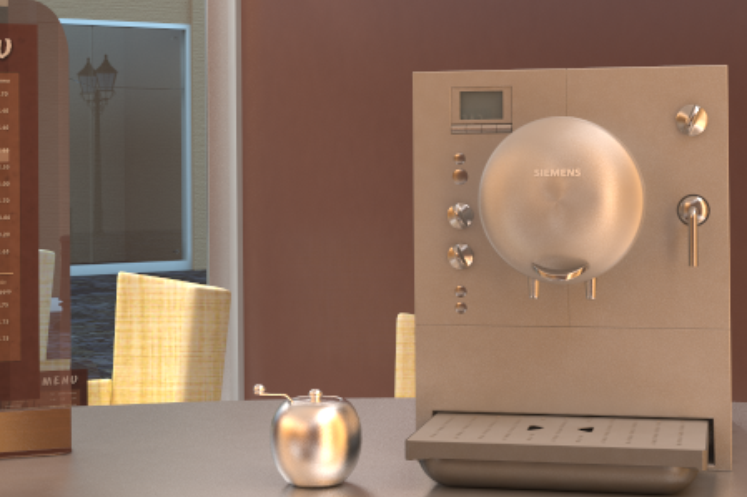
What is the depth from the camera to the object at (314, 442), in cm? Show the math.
Opposite edges: (254, 387), (350, 474)
Physical span across the view: about 10.6 cm
Span in pixels = sqrt((350 - 254)^2 + (474 - 387)^2) = 130 px
Focal length: about 1480 px
Depth = focal length * physical span / span in pixels = 1480 * 10.6 / 130 = 120.7 cm
